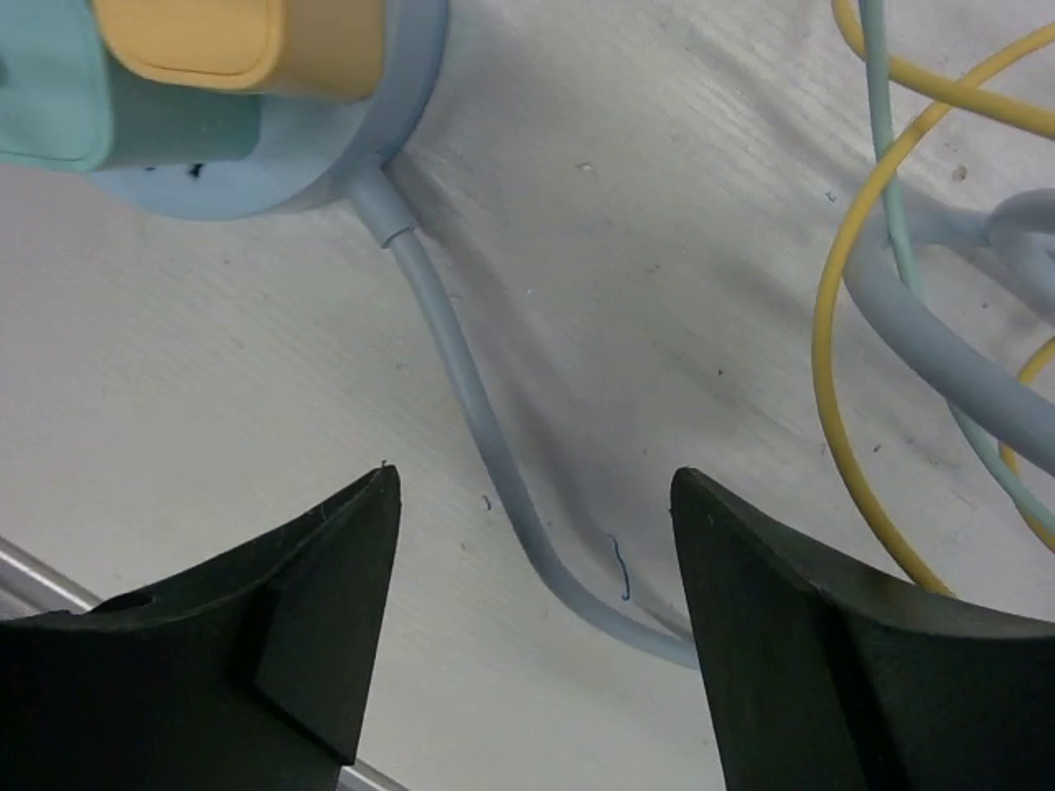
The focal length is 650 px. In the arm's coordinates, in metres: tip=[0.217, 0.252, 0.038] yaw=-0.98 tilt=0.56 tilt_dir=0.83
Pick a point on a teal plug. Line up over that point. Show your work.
Teal plug: at (78, 114)
Where the gripper would land: (553, 432)
Offset right in the picture ≈ -0.061 m
Offset up in the picture ≈ 0.076 m
Picture right, in the arm's axes = (cos(yaw), sin(yaw)) = (cos(-0.98), sin(-0.98)) = (0.557, -0.830)
Picture up, in the arm's axes = (-sin(yaw), cos(yaw)) = (0.830, 0.557)
Move = offset right × picture right + offset up × picture up = -0.061 × (0.557, -0.830) + 0.076 × (0.830, 0.557) = (0.029, 0.093) m
Target = tip + move = (0.217, 0.252) + (0.029, 0.093) = (0.246, 0.345) m
Distance to move = √(0.029² + 0.093²) = 0.097 m
Lined up to begin with (within 0.02 m)? 0.097 ≥ 0.02, so no
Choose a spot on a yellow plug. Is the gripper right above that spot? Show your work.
Yellow plug: at (305, 48)
Where the gripper would land: (553, 432)
Offset right in the picture ≈ -0.027 m
Offset up in the picture ≈ 0.085 m
Picture right, in the arm's axes = (cos(yaw), sin(yaw)) = (cos(-0.98), sin(-0.98)) = (0.557, -0.830)
Picture up, in the arm's axes = (-sin(yaw), cos(yaw)) = (0.830, 0.557)
Move = offset right × picture right + offset up × picture up = -0.027 × (0.557, -0.830) + 0.085 × (0.830, 0.557) = (0.056, 0.070) m
Target = tip + move = (0.217, 0.252) + (0.056, 0.070) = (0.273, 0.322) m
Distance to move = √(0.056² + 0.070²) = 0.090 m
Lined up (within 0.02 m)? 0.090 ≥ 0.02, so no
